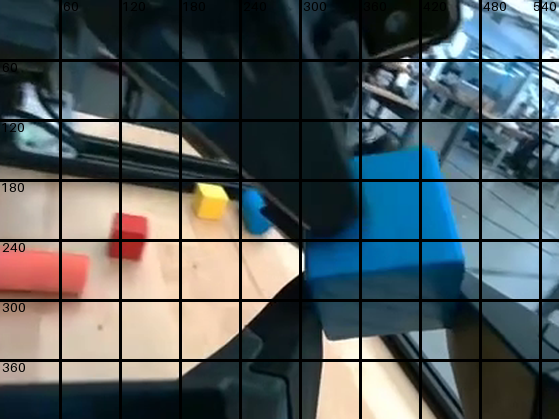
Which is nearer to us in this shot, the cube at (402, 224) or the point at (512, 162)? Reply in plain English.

The cube at (402, 224) is closest.

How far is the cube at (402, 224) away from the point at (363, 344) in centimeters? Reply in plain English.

It comes to 37 cm.

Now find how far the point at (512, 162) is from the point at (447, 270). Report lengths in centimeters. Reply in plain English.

Estimated: 557 cm.

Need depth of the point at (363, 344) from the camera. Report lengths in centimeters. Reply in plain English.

The depth is 43 cm.

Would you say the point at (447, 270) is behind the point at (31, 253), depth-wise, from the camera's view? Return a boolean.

False

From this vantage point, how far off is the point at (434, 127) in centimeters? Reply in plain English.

That's 408 cm.

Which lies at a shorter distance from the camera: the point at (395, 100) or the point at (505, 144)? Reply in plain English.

The point at (395, 100) sits closer.

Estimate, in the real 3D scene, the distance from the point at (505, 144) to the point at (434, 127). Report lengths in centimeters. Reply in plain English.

Approximately 145 cm.

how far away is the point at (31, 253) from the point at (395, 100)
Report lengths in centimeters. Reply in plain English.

approx 340 cm

